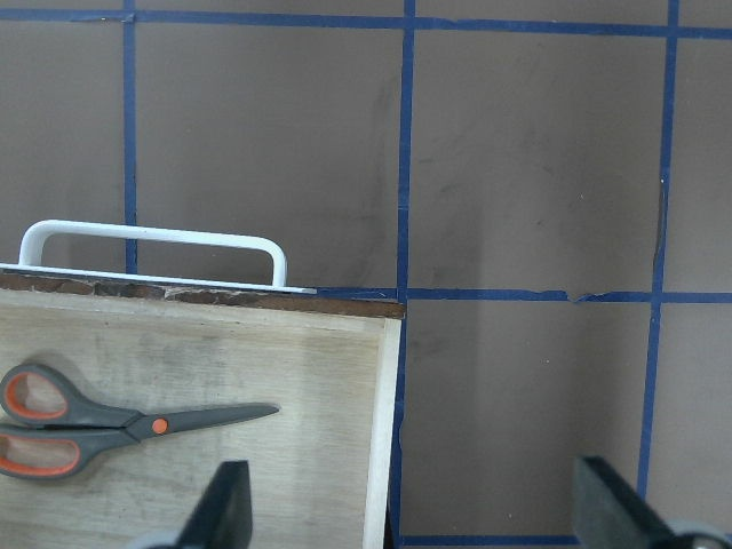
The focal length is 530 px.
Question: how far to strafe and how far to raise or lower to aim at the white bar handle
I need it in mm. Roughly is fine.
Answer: 223 mm left, 67 mm up.

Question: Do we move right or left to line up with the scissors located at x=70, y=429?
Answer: Left.

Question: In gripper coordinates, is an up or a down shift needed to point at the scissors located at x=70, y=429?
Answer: Down.

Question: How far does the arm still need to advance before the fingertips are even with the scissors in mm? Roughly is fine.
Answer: 193 mm.

